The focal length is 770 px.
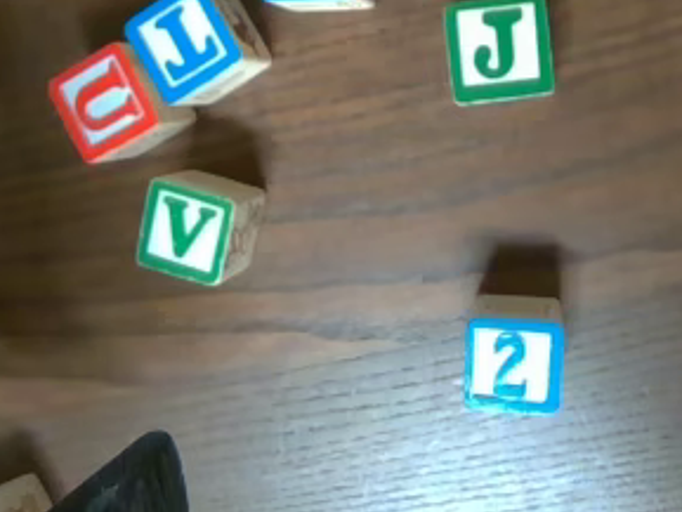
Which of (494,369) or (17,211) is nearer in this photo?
(494,369)

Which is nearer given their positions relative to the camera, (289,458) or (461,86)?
(461,86)

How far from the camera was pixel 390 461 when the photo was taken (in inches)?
11.27

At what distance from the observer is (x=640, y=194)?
0.805 ft

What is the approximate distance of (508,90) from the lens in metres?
0.220

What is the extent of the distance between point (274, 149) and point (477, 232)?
3.04 inches

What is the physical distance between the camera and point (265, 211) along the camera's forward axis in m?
0.279

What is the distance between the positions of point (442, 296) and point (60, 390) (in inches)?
6.15

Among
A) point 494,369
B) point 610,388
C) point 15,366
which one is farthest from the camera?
point 15,366

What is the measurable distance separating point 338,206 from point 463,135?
0.051 metres

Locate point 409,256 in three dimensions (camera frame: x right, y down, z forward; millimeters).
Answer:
(25, 0, 269)

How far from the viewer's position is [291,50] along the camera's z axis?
0.265 meters

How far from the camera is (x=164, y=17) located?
0.242m

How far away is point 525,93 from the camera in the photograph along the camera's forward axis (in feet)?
0.719

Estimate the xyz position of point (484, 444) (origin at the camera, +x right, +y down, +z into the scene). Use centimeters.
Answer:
(5.2, 6.7, 27.6)

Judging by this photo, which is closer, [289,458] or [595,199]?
[595,199]

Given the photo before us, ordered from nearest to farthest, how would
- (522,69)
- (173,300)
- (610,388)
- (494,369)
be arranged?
(522,69)
(494,369)
(610,388)
(173,300)

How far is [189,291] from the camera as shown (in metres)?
0.292

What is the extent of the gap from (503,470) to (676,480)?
60 mm

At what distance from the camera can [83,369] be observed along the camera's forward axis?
1.017ft

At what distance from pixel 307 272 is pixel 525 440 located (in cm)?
9.8

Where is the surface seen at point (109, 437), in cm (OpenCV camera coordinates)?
(-8.9, 7.0, 31.3)

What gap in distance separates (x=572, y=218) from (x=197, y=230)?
0.124 metres
